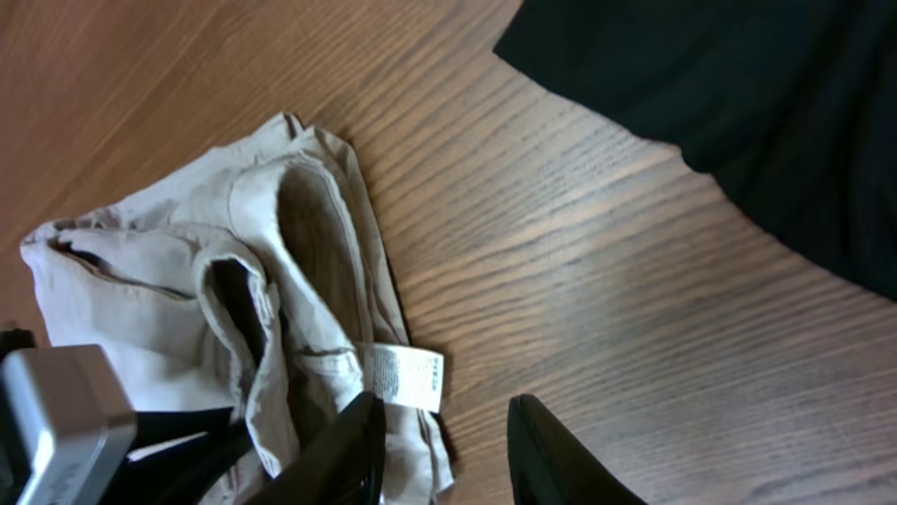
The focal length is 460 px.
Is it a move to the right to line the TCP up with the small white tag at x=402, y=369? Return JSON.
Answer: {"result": false}
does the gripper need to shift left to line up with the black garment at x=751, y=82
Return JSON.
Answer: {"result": false}
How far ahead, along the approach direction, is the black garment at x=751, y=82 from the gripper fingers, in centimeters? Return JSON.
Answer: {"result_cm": 12.8}
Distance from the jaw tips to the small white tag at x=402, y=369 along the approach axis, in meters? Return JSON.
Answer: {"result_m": 0.146}
